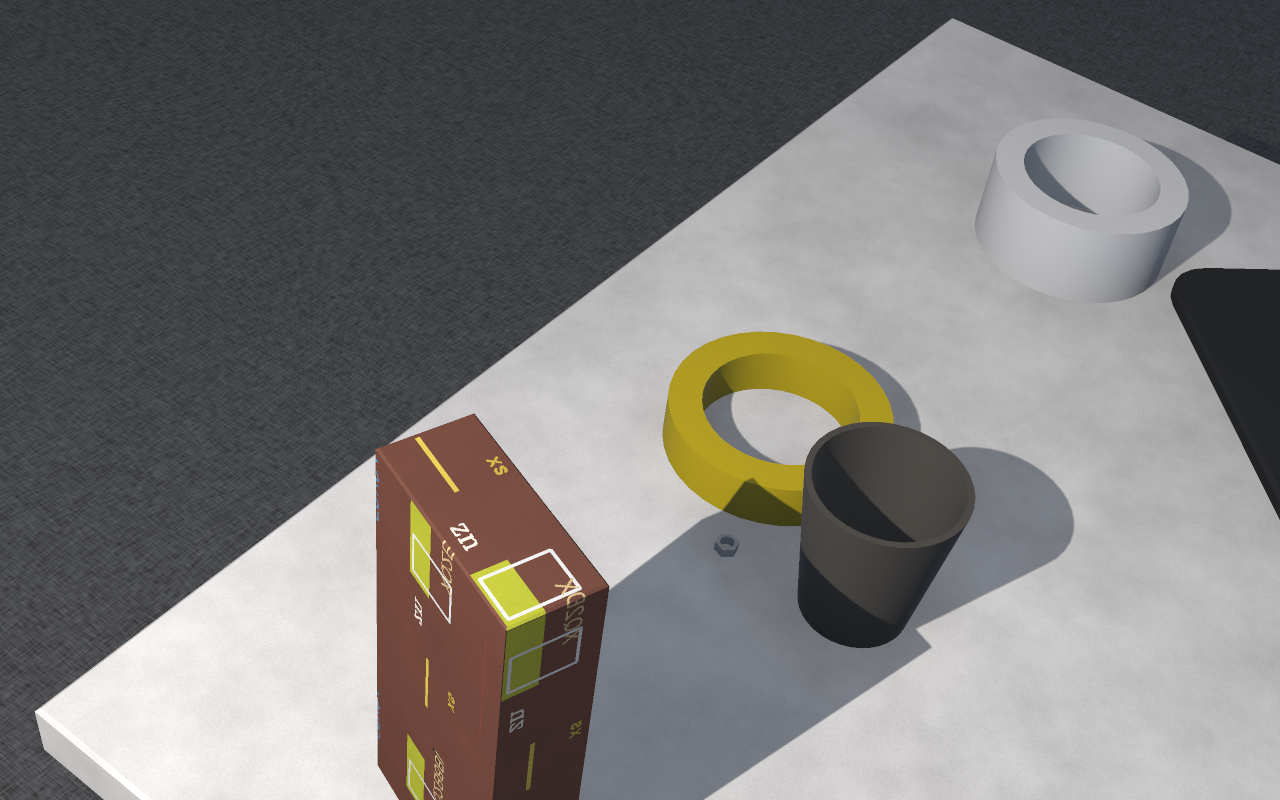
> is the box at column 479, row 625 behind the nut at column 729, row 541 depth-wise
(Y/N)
N
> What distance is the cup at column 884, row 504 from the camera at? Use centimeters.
72.5
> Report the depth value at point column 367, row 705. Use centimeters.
66.6
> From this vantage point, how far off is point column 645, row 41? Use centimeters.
264.5
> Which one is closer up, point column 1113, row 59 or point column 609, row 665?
point column 609, row 665
